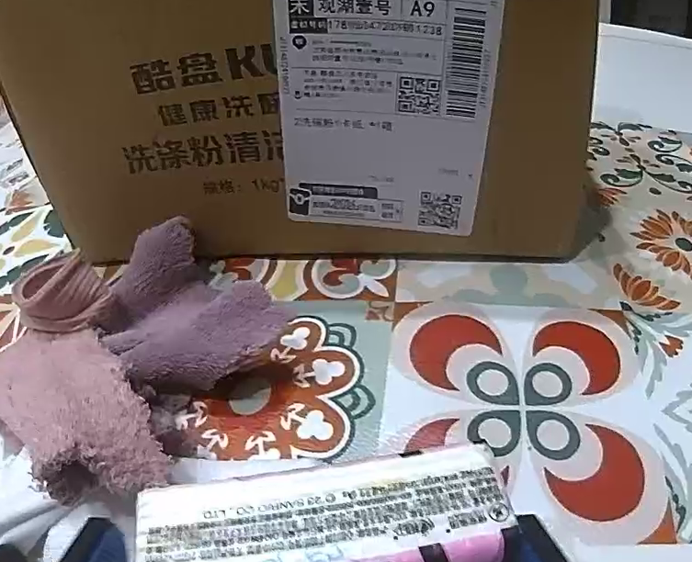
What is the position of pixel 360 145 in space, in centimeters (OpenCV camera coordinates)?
(0.6, -5.0, 20.5)

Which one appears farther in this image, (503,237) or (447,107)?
(503,237)

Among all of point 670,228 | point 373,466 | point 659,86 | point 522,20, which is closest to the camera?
point 373,466

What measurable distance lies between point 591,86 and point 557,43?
0.067 feet

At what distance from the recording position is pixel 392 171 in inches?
8.28

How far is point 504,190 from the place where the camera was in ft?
0.687

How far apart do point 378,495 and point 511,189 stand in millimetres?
145

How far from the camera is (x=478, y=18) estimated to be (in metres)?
0.167

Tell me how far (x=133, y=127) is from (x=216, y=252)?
69 mm

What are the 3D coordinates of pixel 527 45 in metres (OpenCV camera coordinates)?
(0.060, -0.079, 0.170)

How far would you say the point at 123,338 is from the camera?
0.195 metres

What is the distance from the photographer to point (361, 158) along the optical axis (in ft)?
0.683

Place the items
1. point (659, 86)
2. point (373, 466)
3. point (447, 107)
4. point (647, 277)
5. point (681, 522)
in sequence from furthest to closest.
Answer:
point (659, 86)
point (647, 277)
point (447, 107)
point (681, 522)
point (373, 466)

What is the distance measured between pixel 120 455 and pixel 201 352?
5.2 cm

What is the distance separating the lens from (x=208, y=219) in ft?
0.770

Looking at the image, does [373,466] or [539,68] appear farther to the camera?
[539,68]

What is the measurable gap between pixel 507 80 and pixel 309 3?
7.0 cm

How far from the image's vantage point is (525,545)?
0.092 metres

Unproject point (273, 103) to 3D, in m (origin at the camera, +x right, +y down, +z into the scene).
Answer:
(-0.025, -0.065, 0.196)

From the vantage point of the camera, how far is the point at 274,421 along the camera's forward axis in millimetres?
179

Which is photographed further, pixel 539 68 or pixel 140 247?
pixel 140 247

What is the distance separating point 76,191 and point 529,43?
19.3cm

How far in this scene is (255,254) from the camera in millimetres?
248
